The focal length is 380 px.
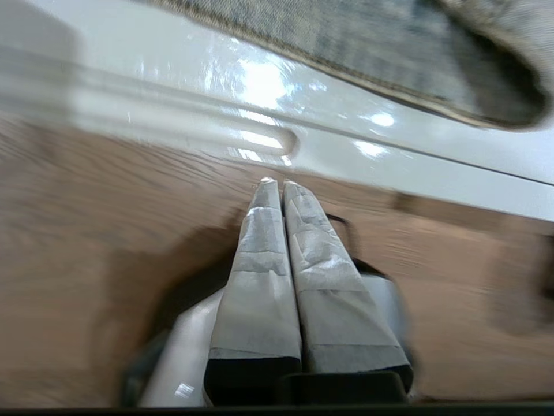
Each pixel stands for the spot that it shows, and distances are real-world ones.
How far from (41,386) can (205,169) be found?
0.58 m

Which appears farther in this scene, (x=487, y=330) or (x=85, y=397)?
(x=487, y=330)

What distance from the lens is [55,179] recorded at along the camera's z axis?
662 millimetres

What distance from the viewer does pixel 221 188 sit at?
783mm

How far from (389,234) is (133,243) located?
616mm

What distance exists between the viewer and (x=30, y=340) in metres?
0.72

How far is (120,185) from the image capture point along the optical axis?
2.317 feet

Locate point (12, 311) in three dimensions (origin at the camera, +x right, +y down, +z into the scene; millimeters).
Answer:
(-518, 202, 690)

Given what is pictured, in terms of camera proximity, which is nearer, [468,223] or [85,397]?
[85,397]

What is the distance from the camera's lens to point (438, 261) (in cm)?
105.1

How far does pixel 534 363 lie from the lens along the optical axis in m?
1.34

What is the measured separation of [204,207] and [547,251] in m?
1.06

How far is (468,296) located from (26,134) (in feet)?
3.87

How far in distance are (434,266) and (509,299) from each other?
0.34m

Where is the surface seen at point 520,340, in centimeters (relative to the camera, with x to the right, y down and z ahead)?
(79.5, 43.5, 128.3)

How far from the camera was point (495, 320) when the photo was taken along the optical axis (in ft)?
3.96

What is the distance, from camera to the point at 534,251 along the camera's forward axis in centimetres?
117.5

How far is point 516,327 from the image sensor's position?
1261 millimetres

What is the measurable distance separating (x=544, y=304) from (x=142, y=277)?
126.4 centimetres

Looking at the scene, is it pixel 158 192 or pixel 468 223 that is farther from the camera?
pixel 468 223

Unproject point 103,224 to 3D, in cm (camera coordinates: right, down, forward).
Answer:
(-34.0, 3.3, 71.3)
